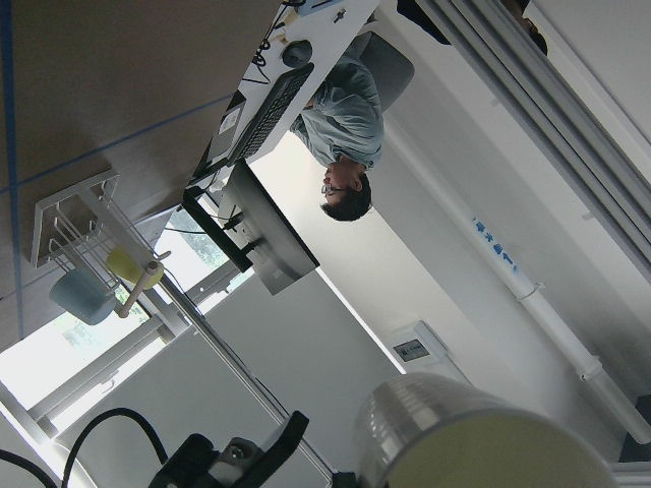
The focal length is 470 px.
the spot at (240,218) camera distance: 1.30 m
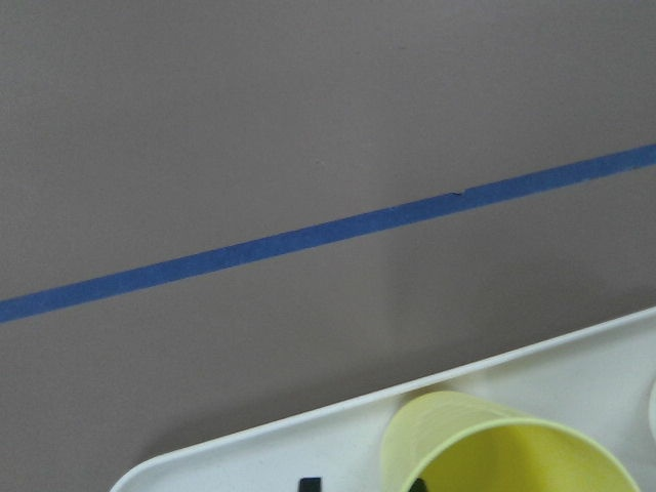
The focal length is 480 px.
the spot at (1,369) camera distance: 0.21 m
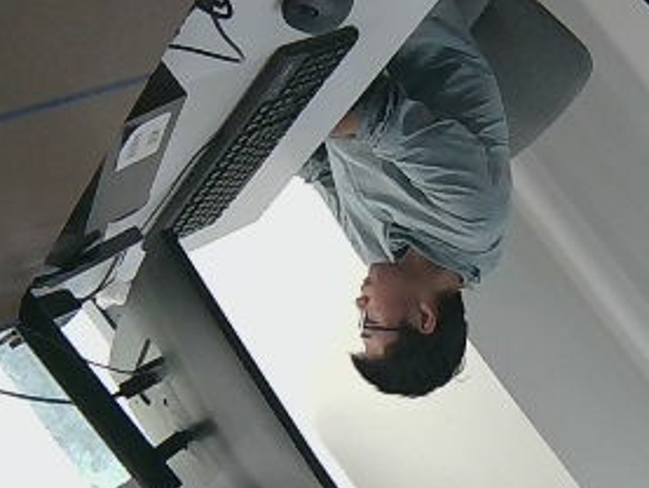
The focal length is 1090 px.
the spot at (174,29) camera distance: 0.82 m
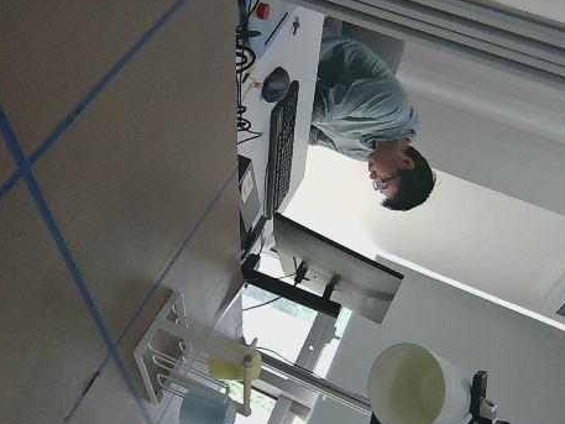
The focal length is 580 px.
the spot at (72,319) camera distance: 0.68 m
